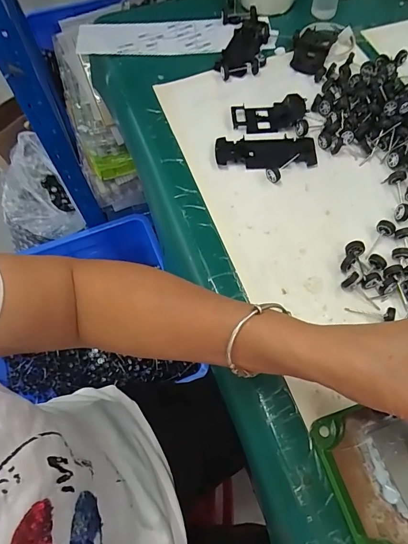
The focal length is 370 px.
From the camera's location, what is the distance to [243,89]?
54.6cm

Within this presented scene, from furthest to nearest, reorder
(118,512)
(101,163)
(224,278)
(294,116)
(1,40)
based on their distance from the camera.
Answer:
(101,163), (1,40), (294,116), (224,278), (118,512)

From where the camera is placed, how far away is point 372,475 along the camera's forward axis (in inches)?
10.57

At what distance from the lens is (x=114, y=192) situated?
99.2 cm

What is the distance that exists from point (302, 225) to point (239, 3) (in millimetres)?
425

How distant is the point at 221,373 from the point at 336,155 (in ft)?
1.020

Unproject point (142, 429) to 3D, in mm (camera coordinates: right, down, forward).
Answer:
(-76, 197, 446)

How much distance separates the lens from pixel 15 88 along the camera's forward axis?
2.305ft

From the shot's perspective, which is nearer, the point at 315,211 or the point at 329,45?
the point at 315,211

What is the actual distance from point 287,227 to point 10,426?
13.00 inches

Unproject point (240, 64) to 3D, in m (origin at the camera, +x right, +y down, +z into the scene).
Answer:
(0.055, -0.296, 0.562)

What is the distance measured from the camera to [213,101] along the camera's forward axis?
53.4 centimetres

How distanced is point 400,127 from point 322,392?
34.0 cm

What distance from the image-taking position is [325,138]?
1.570ft

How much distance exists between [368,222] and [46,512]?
15.92 inches

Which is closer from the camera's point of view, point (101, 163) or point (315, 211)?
point (315, 211)

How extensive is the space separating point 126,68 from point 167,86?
73 mm

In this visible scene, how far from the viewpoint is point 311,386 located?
0.335 metres

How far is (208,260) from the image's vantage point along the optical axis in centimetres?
40.6

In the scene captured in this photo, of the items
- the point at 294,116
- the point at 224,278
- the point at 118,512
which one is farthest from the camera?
the point at 294,116

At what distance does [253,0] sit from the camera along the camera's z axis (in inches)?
23.85

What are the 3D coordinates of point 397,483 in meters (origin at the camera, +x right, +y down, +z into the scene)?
(0.149, 0.163, 0.261)

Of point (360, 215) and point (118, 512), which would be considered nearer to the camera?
point (118, 512)
